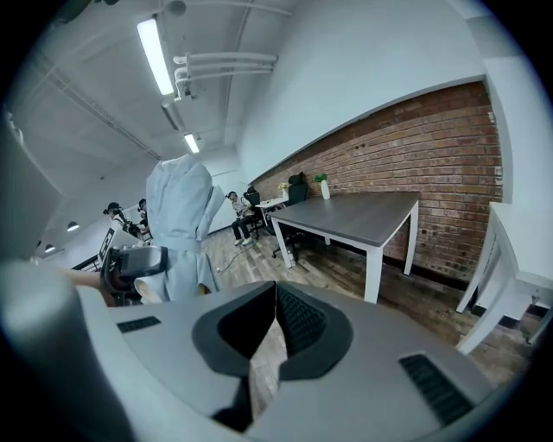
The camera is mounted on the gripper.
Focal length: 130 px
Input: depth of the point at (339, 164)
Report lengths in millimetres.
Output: 1299 mm
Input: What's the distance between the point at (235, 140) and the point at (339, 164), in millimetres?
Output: 4294 mm
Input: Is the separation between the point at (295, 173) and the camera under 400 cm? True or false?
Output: True
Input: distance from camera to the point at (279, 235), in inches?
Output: 60 in
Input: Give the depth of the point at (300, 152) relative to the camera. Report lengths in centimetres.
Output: 181 cm
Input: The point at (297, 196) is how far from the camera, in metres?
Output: 1.94 m
